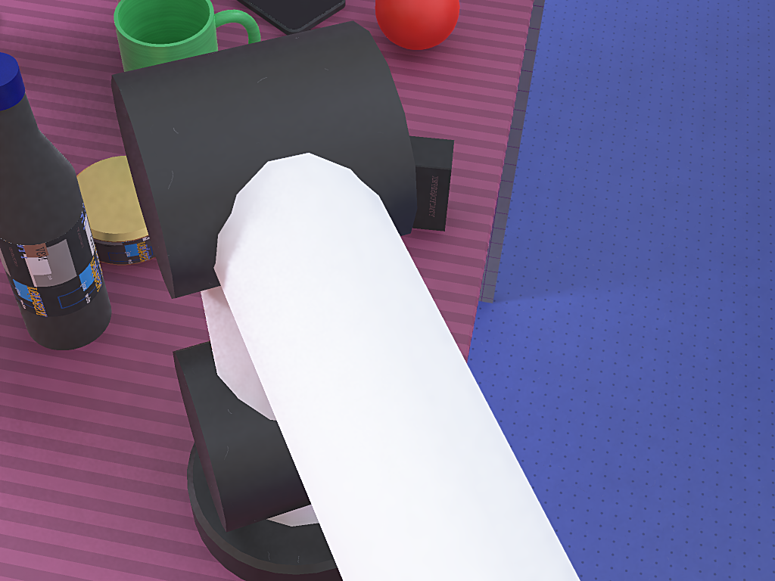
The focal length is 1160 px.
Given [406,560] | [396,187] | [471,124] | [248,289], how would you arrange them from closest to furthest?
[406,560], [248,289], [396,187], [471,124]

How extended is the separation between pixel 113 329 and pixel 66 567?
0.179m

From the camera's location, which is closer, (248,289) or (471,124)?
(248,289)

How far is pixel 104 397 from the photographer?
0.786m

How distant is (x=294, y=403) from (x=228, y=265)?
0.073 meters

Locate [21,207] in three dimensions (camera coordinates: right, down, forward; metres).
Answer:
(-0.219, -0.050, 0.693)

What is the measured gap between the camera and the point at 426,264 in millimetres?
864

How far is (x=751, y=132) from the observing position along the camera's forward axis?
2.102 m

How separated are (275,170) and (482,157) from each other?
0.461 metres

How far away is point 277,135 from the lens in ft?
1.626

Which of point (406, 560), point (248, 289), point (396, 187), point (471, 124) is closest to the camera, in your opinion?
point (406, 560)

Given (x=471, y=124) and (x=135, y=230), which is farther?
(x=471, y=124)

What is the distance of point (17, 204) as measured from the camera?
2.270 ft

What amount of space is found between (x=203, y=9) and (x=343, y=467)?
56.6cm

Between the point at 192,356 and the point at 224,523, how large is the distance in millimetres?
94

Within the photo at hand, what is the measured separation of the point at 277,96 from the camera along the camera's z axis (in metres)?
0.500

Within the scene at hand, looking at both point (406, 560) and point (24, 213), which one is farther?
point (24, 213)

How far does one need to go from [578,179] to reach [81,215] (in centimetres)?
139.4

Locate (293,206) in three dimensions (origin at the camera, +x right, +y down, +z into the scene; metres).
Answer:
(-0.039, -0.035, 0.483)

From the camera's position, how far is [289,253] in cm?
47.4

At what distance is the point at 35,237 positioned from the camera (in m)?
0.712

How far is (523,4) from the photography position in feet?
3.449

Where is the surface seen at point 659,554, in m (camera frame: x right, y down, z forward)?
(0.374, 0.363, 1.595)
